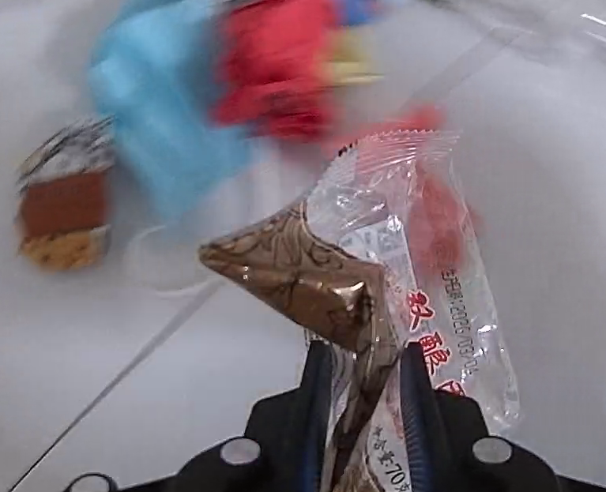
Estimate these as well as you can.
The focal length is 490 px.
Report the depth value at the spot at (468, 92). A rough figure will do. 25 cm.
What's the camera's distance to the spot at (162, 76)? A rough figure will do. 19 cm.
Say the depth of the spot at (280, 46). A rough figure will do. 18 cm.
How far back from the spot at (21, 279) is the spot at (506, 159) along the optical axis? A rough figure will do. 5 cm.
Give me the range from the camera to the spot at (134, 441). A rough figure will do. 18 cm.
